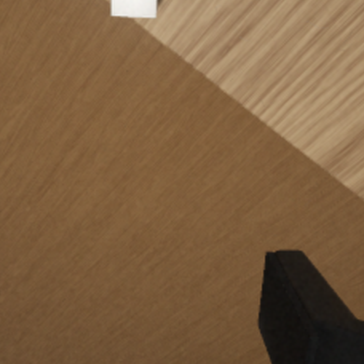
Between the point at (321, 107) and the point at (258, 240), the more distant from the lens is the point at (258, 240).
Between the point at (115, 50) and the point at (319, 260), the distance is ninety-five centimetres.
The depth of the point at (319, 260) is one hundred forty-two centimetres.
